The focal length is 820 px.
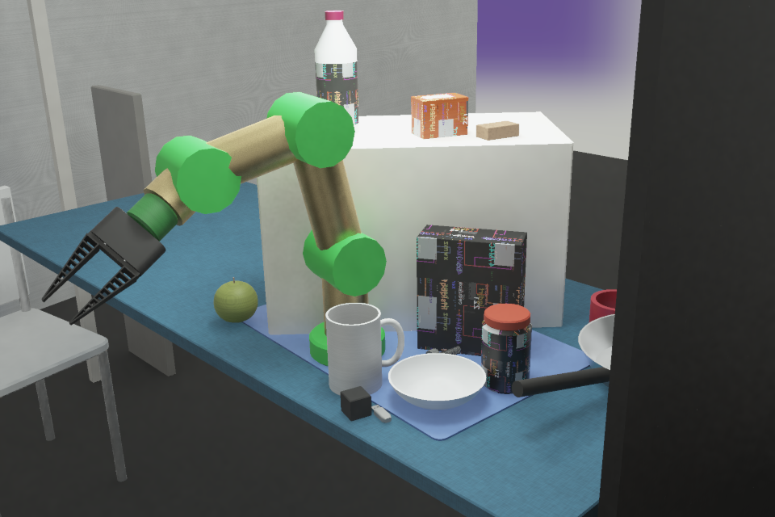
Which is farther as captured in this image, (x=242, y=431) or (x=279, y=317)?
(x=242, y=431)

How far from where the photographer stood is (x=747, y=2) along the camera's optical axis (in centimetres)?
72.7

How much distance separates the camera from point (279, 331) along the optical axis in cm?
138.3

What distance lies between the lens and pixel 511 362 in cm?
116.1

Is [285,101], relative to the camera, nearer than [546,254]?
Yes

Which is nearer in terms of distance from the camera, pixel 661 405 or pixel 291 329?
pixel 661 405

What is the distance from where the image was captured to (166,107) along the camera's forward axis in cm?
401.6

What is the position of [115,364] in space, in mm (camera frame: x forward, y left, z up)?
(3166, 1047, -409)

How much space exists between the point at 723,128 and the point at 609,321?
608 mm

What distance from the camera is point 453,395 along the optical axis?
1177mm

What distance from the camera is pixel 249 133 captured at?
3.735ft

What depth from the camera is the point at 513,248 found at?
1.219m

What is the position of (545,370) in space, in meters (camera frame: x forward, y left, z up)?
(1.250, -0.240, -0.170)

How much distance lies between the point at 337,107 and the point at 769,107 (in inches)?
21.56

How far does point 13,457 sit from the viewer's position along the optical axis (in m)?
2.591

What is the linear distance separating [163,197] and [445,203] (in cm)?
44.4

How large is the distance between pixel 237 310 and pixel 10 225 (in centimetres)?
89.9
